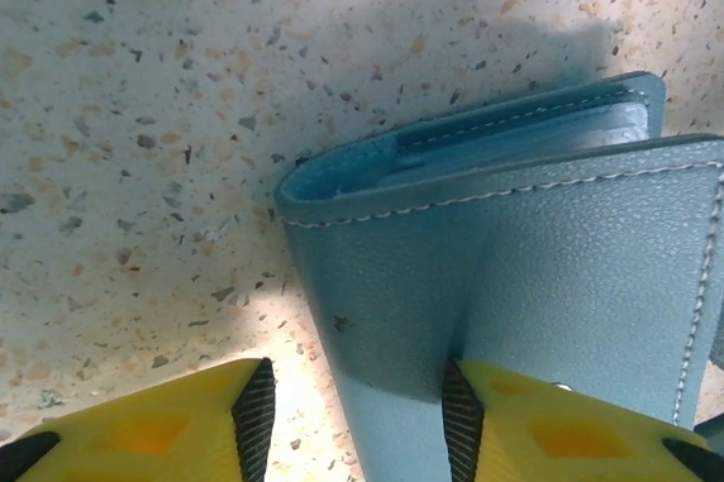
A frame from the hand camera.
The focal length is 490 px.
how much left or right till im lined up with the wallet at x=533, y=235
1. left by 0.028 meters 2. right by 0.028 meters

2

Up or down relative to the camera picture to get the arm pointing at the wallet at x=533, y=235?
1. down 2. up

2

